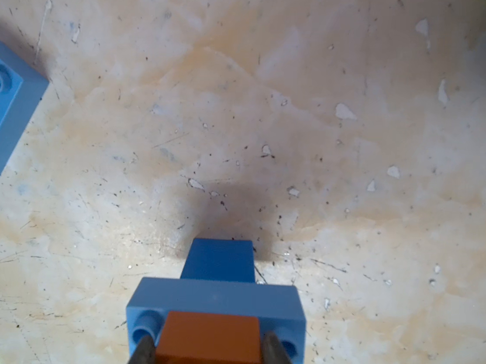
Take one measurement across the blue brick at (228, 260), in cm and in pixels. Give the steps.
Real span: about 3.2 cm
Opposite edges: (187, 258), (253, 262)
Span in the image = sqrt((253 - 187)^2 + (262 - 258)^2) = 66 px
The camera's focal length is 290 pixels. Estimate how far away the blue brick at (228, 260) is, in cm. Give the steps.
Distance from the camera = focal length * real span / span in the image = 290 * 3.2 / 66 = 14.1 cm
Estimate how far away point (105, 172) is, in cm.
15.8
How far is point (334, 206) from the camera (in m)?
0.146
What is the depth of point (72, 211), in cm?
16.6
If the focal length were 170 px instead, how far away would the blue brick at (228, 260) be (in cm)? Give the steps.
Distance from the camera = focal length * real span / span in the image = 170 * 3.2 / 66 = 8.2 cm
